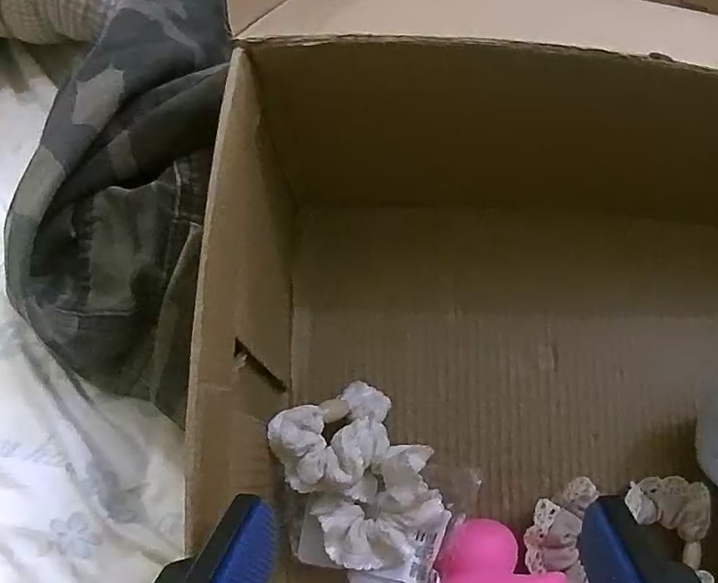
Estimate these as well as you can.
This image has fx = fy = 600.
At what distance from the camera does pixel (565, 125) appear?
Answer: approx. 19.0 cm
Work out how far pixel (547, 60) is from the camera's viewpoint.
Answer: approx. 16.1 cm
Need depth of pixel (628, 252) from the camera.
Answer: approx. 24.5 cm
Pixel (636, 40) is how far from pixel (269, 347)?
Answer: approx. 16.1 cm
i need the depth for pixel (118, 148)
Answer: approx. 25.0 cm
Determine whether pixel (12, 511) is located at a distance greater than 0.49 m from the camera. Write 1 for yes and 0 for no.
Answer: 0
